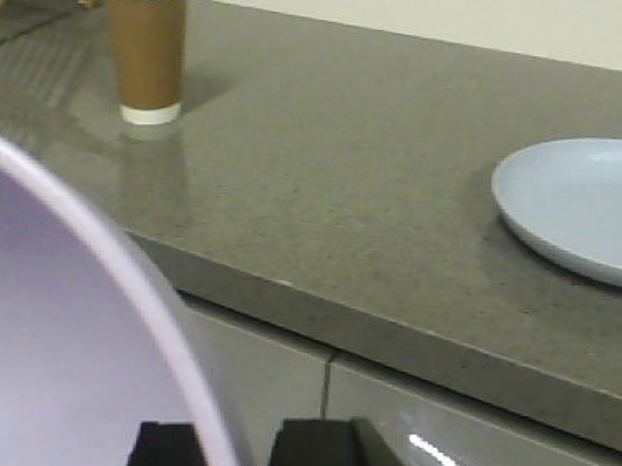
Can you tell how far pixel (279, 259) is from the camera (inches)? 24.6
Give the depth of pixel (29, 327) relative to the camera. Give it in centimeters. 14.6
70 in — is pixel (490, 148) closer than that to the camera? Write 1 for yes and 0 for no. 1
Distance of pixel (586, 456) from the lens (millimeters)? 543
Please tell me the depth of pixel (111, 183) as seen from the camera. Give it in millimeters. 721
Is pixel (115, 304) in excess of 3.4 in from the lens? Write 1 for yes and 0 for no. 1
